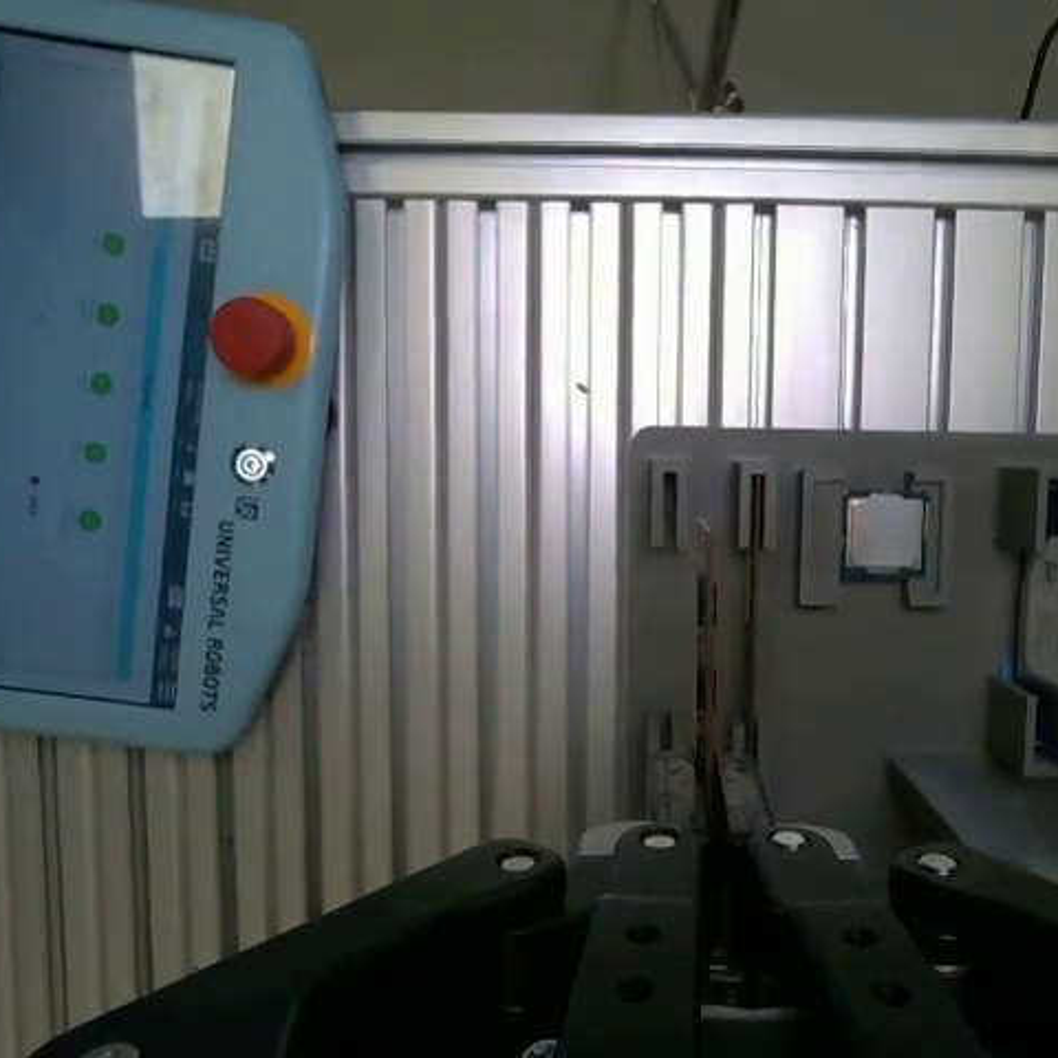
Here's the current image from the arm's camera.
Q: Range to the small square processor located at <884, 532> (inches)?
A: 14.5 in
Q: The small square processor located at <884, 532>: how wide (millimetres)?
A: 34 mm
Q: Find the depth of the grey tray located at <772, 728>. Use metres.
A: 0.384 m
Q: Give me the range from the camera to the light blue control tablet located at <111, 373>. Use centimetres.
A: 34.6 cm
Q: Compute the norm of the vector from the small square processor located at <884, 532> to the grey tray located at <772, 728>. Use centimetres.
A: 9.9 cm
